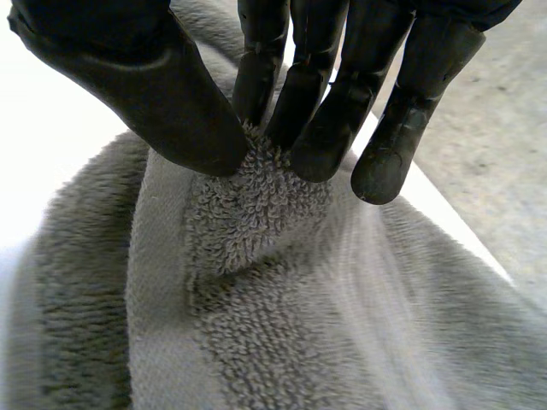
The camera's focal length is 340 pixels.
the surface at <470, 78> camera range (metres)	0.531
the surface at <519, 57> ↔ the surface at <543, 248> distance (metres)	0.289
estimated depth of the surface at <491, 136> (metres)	0.525
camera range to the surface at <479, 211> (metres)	0.550
